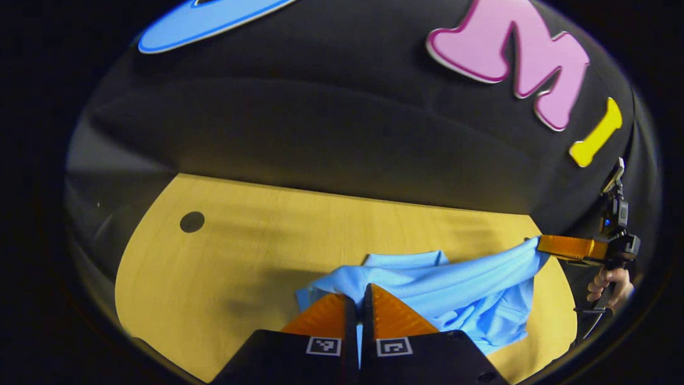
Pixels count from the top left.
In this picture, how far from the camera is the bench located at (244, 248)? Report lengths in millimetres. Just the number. 281
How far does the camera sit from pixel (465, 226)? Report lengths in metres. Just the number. 0.412
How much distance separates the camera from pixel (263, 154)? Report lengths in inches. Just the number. 12.2
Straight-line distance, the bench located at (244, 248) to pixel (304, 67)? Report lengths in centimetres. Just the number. 29.3
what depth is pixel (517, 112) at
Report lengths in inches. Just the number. 6.9
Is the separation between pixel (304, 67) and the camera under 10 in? yes
